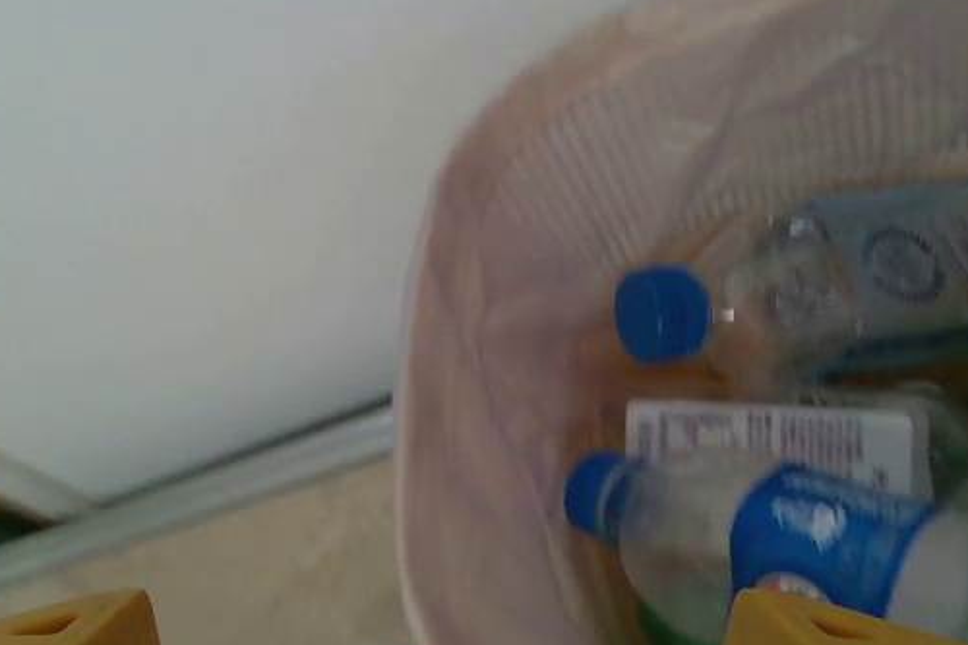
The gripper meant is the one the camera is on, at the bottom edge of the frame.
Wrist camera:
How far left or right of the fingertips is the bottle @ 907,276? Answer: Right by 155 mm.
Is the blue cap @ 661,301 within 40 mm of the gripper's line of approach? Answer: No.
Still short of the bottle @ 907,276 after the jaws advance 300 mm straight ahead? Answer: No.
